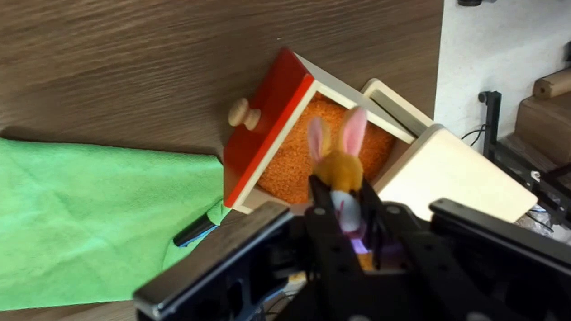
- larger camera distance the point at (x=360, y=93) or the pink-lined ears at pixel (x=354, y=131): The point at (x=360, y=93)
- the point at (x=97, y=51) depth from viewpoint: 10.6 inches
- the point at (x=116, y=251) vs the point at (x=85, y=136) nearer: The point at (x=85, y=136)
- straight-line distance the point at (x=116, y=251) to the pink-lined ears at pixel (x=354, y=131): 12.3 inches
